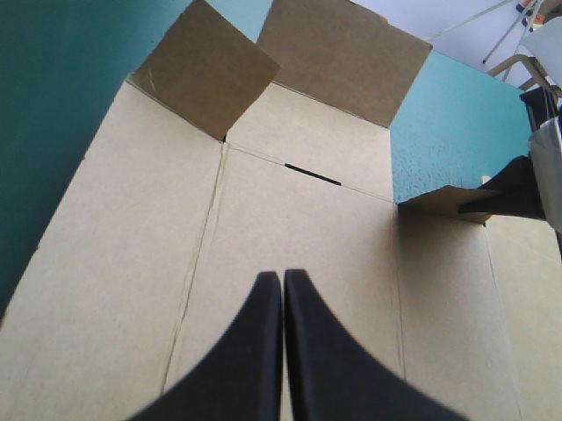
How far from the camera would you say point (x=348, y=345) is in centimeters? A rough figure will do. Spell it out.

Eight centimetres.

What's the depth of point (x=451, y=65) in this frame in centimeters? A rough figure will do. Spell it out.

Seventy-two centimetres.

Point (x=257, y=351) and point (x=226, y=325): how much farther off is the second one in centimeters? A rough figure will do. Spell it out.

Twenty-four centimetres.

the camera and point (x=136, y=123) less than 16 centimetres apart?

No.

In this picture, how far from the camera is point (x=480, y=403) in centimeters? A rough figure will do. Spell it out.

Thirty-seven centimetres.

